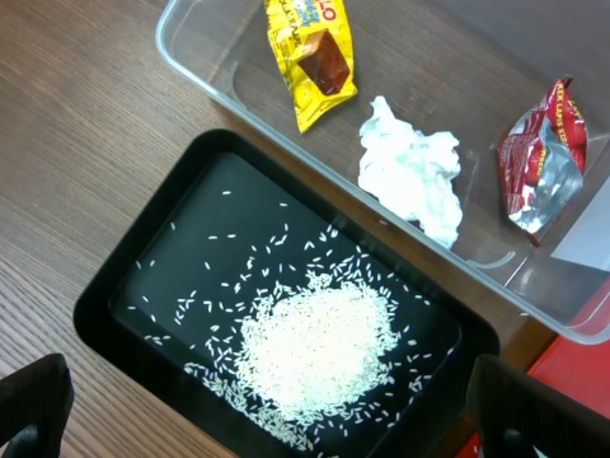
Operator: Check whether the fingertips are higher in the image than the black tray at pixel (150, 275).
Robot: No.
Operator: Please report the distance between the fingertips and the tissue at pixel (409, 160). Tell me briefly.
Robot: Estimated at 23.8 cm.
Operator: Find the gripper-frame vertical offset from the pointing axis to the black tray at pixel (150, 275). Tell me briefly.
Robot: Move 10.8 cm down.
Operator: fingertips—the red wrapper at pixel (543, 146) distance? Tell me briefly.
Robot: Close to 27.5 cm.
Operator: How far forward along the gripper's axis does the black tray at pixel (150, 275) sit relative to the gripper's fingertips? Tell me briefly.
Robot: The black tray at pixel (150, 275) is 21.3 cm ahead.
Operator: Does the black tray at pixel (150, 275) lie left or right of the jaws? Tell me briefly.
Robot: Left, no doubt.
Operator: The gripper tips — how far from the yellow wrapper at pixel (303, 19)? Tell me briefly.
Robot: Distance is 24.7 cm.
